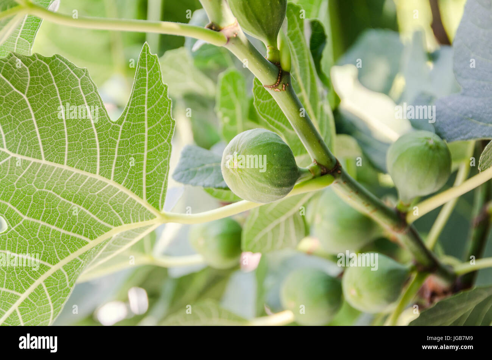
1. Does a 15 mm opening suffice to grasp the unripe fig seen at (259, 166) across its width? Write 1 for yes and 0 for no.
0
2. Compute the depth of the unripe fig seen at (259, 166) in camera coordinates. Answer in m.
The camera is 0.307 m from the unripe fig seen at (259, 166).
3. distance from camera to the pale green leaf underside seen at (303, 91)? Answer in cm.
It's about 38.4 cm away.
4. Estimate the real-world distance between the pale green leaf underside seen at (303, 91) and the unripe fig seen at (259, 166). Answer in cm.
Around 9.4 cm.
